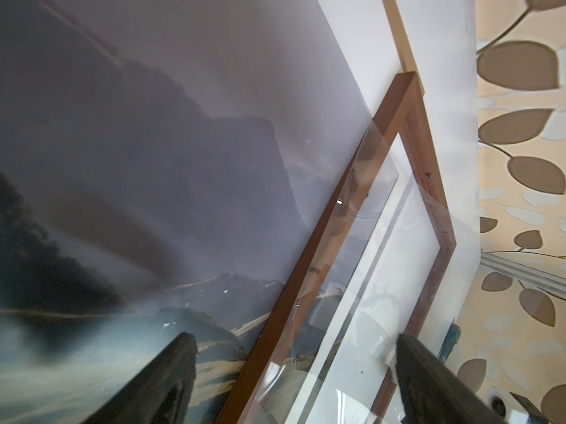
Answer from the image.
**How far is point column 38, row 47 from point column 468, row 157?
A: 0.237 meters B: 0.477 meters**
B

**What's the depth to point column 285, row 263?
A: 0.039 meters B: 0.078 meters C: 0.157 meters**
C

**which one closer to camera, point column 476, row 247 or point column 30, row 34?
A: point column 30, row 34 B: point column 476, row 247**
A

